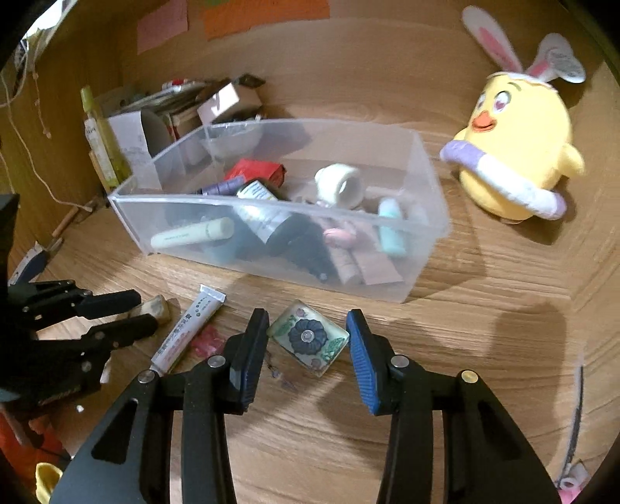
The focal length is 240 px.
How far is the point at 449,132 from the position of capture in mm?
270

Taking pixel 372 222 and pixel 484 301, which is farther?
pixel 484 301

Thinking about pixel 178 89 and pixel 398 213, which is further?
pixel 178 89

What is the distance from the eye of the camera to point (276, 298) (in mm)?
172

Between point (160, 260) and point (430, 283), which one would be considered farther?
point (160, 260)

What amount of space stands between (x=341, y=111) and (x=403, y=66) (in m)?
0.12

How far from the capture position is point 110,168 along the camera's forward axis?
0.28 meters

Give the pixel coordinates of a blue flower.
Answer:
[308, 337]

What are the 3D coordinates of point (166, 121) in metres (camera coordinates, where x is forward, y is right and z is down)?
(0.266, -0.203, -0.200)

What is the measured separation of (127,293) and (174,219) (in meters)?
0.07

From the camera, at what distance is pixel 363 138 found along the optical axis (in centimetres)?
22.2

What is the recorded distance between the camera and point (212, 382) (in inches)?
2.60

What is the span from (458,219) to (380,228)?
0.17 meters

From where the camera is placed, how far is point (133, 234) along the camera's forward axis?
0.620 feet

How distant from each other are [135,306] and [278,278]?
0.410 feet

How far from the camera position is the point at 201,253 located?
0.19 metres

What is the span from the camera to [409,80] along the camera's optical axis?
238 millimetres

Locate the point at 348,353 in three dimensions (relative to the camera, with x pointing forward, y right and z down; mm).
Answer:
(140, 27, 59)
